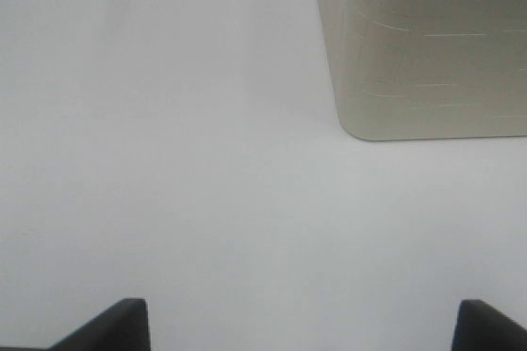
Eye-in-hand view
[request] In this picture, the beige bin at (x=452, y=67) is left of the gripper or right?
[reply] It's right for the beige bin at (x=452, y=67).
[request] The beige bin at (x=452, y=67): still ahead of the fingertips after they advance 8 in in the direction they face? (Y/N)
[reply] Y.
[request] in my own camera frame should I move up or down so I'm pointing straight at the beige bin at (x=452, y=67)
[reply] Head up to aim at the beige bin at (x=452, y=67).
